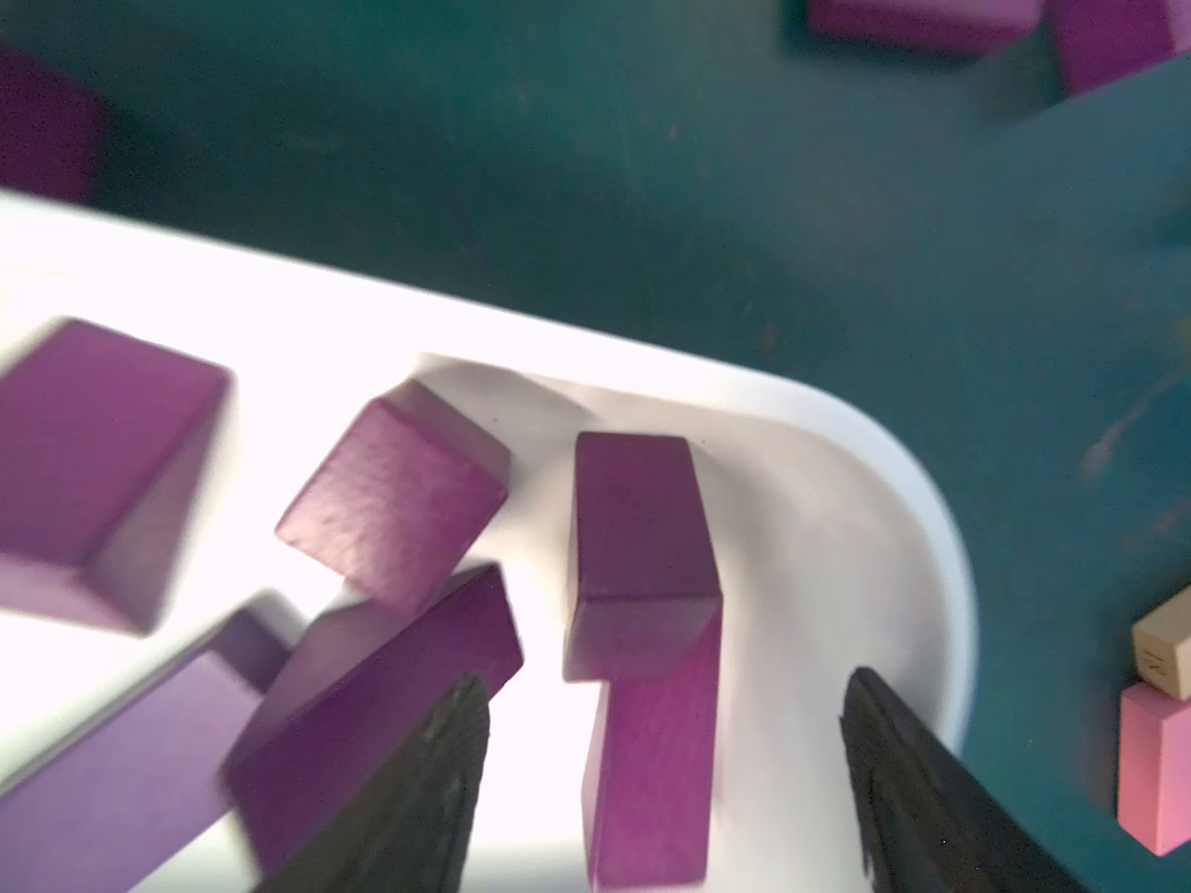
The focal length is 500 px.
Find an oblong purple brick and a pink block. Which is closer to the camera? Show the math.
Oblong purple brick: pixel (374, 667), depth ≈ 9.9 cm
Pink block: pixel (1168, 730), depth ≈ 19.1 cm
Comparison: 9.9 < 19.1
Closer to the camera: oblong purple brick
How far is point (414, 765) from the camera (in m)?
0.077
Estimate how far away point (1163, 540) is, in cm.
19.8
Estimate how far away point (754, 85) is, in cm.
13.0
